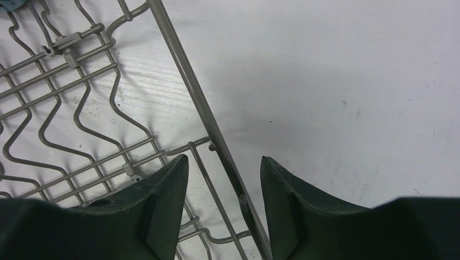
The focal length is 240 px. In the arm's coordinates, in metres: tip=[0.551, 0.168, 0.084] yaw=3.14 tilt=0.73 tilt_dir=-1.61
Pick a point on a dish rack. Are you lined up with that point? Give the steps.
Dish rack: at (23, 184)
Where the gripper would land if lowered straight down: (222, 139)
Error right in the picture ~ -0.186 m
Error up in the picture ~ -0.042 m
Picture right, in the arm's axes = (cos(yaw), sin(yaw)) = (cos(3.14), sin(3.14)) = (-1.000, 0.002)
Picture up, in the arm's axes = (-sin(yaw), cos(yaw)) = (-0.002, -1.000)
Move = error right * picture right + error up * picture up = -0.186 * (-1.000, 0.002) + (-0.042) * (-0.002, -1.000) = (0.186, 0.042) m
Target = tip + move = (0.551, 0.168) + (0.186, 0.042) = (0.737, 0.210) m
Length of the move = sqrt(0.186**2 + 0.042**2) = 0.191 m
Lined up (within 0.02 m)? 0.191 >= 0.02, so no
